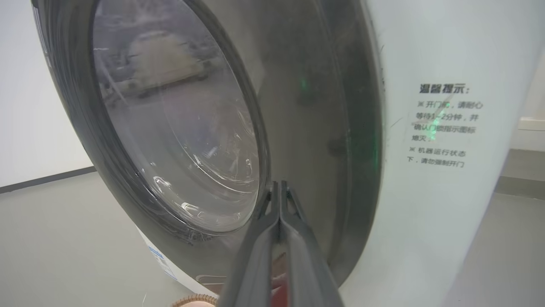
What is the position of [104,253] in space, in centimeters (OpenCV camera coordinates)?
(-63.4, 30.9, 76.2)

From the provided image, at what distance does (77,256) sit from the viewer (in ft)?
2.450

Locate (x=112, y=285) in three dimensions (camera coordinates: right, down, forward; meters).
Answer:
(-0.511, 0.365, 0.639)

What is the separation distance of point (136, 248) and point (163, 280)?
242mm

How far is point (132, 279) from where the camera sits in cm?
65.2

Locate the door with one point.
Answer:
(324, 128)

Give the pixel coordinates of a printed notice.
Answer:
(443, 123)

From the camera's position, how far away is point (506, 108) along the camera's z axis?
0.278ft

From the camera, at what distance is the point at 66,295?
621mm

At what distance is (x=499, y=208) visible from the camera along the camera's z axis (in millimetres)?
646

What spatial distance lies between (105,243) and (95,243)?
0.043 metres

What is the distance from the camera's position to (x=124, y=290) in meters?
0.620

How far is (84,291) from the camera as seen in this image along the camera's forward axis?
2.073 feet

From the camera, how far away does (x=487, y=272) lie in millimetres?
487
